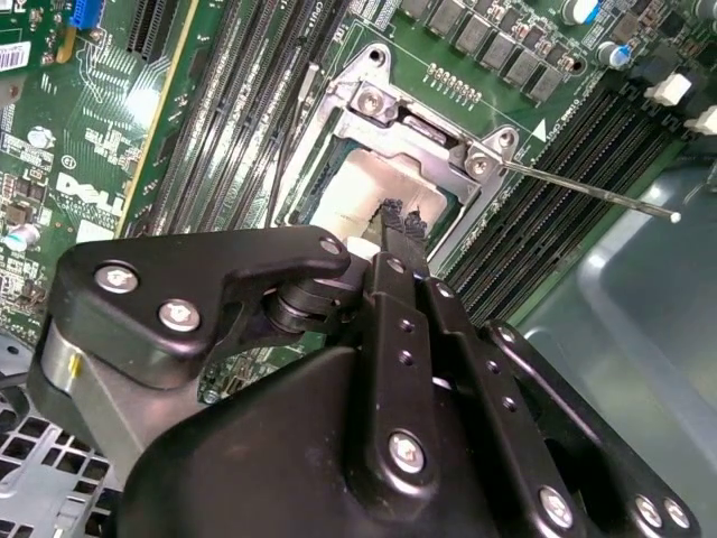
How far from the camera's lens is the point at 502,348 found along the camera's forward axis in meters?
0.114

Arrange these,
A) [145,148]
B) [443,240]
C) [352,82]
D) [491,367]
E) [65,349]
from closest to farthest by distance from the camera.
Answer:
[65,349] → [491,367] → [145,148] → [352,82] → [443,240]

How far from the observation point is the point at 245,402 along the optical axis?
0.066 m

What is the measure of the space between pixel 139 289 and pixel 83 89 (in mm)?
120

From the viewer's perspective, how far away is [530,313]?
0.205 metres

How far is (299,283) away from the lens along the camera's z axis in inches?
4.21

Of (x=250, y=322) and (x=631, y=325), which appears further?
(x=631, y=325)

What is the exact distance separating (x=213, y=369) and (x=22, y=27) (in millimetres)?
155

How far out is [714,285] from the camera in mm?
142

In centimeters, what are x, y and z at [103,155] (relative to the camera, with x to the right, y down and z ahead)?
(-9.4, -4.2, 16.4)

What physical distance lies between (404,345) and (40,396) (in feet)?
0.218

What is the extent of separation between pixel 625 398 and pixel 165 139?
0.176 metres

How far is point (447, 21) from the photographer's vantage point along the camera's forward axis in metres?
0.137

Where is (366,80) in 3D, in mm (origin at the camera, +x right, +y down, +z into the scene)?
(3, -63, 150)

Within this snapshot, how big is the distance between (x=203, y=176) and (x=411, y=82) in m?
0.083

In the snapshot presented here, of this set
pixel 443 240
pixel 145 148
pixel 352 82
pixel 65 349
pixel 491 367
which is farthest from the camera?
pixel 443 240

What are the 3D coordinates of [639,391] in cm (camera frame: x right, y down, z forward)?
(9.5, 4.2, 14.8)

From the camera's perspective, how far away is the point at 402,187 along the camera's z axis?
0.543 feet

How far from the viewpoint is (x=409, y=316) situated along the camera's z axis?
0.320 ft

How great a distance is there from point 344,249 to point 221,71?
0.080 meters

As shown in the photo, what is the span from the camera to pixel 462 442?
80 millimetres

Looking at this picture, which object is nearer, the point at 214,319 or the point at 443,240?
the point at 214,319

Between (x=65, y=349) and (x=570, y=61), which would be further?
(x=570, y=61)
